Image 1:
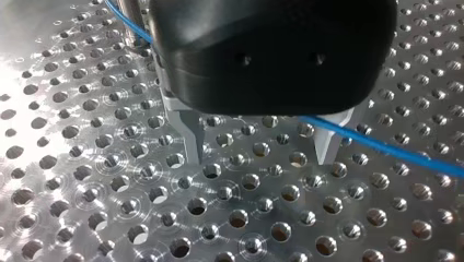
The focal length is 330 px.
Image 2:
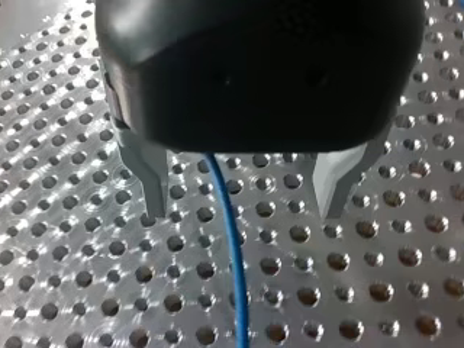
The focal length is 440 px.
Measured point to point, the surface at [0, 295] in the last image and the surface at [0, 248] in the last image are 2.5cm apart.
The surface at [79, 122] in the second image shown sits 25.5cm from the camera.
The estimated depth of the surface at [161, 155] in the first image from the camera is 17.3cm.
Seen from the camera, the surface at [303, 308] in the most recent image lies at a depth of 17.9cm.
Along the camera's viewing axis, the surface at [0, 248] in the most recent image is 21.5cm out.
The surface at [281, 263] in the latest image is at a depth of 19.1cm.
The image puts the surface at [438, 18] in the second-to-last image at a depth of 24.2cm.
